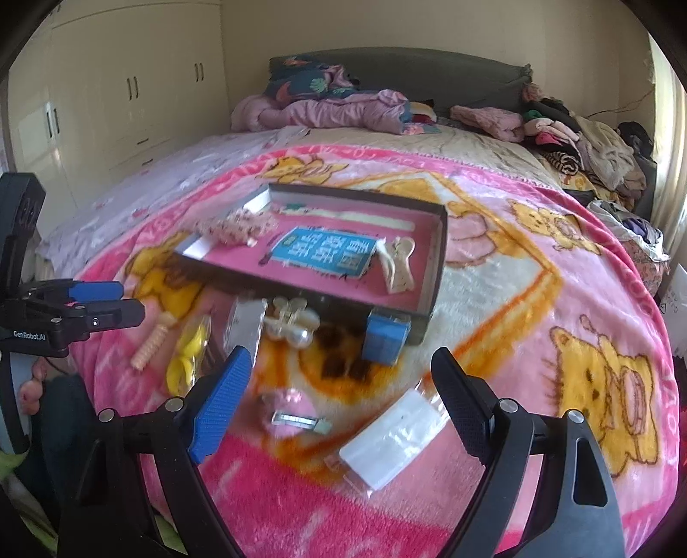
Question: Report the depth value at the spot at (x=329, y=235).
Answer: 14.0 inches from the camera.

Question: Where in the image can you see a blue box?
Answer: (x=384, y=337)

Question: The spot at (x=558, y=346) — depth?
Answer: Depth: 7.8 inches.

